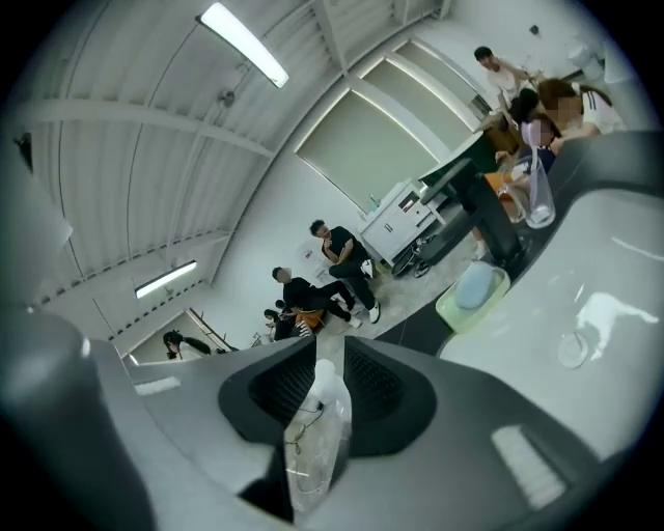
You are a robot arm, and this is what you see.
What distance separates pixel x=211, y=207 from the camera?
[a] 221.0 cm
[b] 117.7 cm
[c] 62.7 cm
a
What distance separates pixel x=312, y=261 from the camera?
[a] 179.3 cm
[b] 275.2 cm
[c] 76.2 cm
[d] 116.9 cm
b
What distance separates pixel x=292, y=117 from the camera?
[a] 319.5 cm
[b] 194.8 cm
b
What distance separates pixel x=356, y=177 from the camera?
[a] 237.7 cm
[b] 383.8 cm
a
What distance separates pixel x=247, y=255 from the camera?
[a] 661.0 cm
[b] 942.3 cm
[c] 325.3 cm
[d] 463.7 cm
c
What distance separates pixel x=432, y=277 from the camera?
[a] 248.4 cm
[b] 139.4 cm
b
